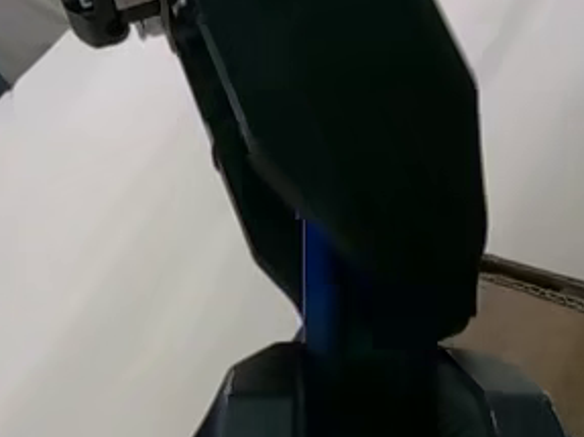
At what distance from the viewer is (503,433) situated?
6.8 cm

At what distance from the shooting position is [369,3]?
0.086 m

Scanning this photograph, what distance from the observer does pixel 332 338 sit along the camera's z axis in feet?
0.287

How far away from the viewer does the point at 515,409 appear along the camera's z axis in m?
0.072

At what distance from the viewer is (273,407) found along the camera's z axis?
0.073 metres

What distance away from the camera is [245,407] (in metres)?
0.073

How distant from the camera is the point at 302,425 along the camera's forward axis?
0.072 m

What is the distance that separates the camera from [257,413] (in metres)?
0.073
